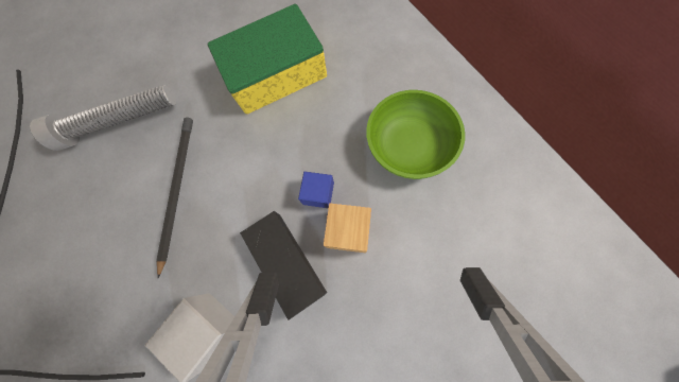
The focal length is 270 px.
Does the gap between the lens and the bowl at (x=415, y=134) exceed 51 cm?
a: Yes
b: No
b
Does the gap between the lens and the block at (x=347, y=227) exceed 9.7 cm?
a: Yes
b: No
a
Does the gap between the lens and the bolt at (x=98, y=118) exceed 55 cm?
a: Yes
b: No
b
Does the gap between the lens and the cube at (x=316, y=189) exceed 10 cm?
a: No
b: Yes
b
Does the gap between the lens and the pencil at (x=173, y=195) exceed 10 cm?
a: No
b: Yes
b
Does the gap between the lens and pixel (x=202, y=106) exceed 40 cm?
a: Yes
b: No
b
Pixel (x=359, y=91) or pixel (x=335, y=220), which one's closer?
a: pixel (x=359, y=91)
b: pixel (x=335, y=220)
b
